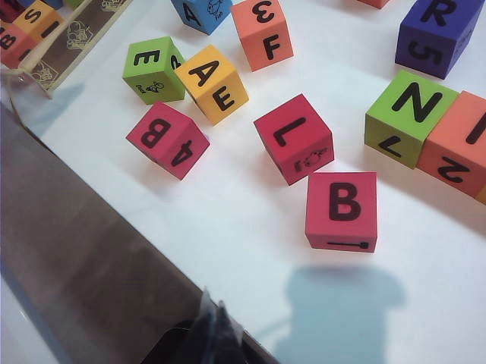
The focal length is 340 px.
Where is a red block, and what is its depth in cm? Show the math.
Location: (342, 199)
Edges: (341, 173), (341, 249)
Apparent span = 249 - 173 = 76 px
Actual span ≈ 6.4 cm
Distance = focal length * actual span / apparent span = 340 * 6.4 / 76 = 28.6 cm
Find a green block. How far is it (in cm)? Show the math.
Location: (408, 109)
Edges: (383, 153), (426, 80)
Apparent span = sqrt((426 - 383)^2 + (153 - 80)^2) = 85 px
Actual span ≈ 6.8 cm
Distance = focal length * actual span / apparent span = 340 * 6.8 / 85 = 27.2 cm
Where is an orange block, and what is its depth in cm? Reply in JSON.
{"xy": [452, 157], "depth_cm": 25.7}
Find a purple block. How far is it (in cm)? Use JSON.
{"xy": [437, 26], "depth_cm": 29.7}
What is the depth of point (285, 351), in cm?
27.5
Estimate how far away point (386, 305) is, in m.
0.269
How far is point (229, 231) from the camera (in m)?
0.329
